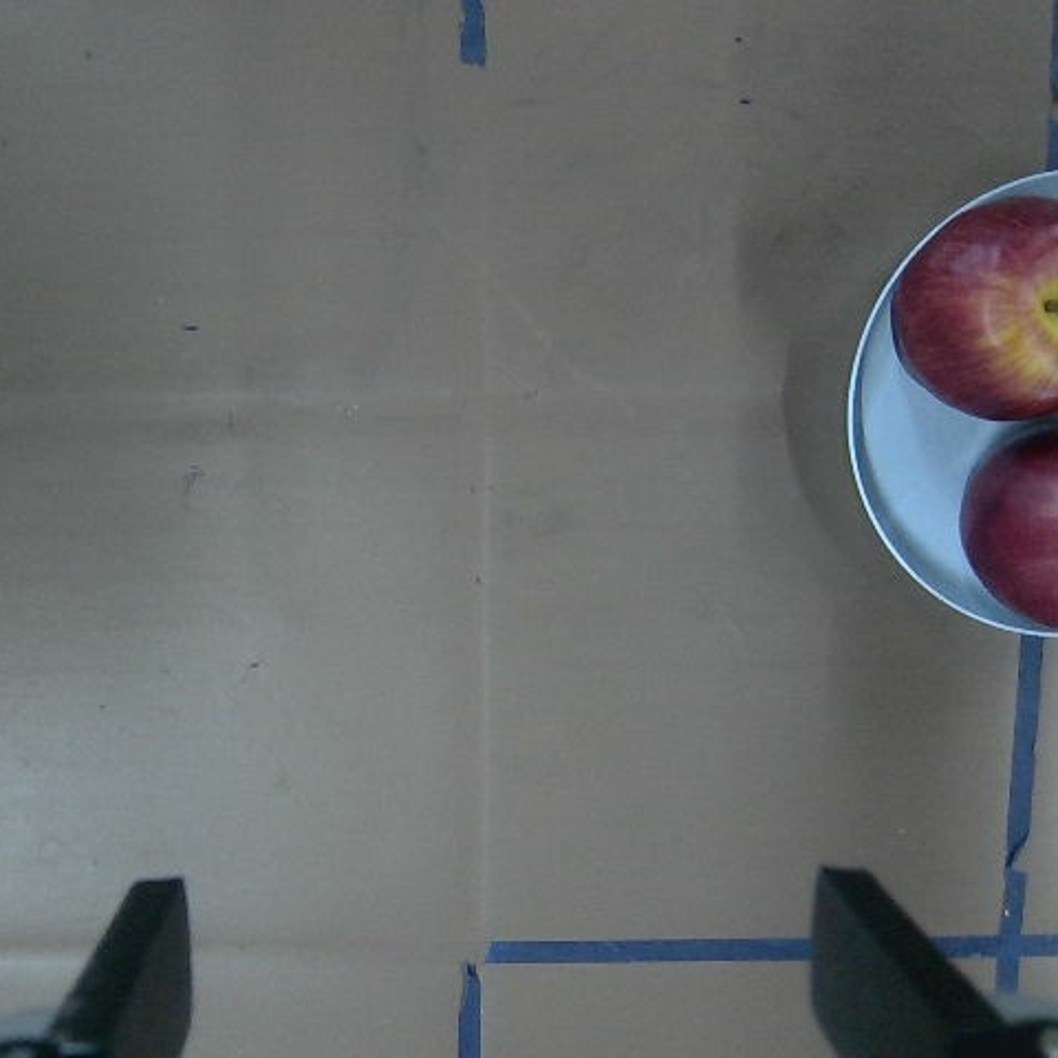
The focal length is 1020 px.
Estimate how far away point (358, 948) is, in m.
0.446
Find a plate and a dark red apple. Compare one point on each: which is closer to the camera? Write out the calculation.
Plate: pixel (915, 450), depth: about 41.3 cm
Dark red apple: pixel (1003, 307), depth: about 34.9 cm
Compare the depths: 34.9 < 41.3
Closer: dark red apple
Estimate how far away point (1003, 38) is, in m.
0.404
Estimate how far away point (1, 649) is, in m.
0.429
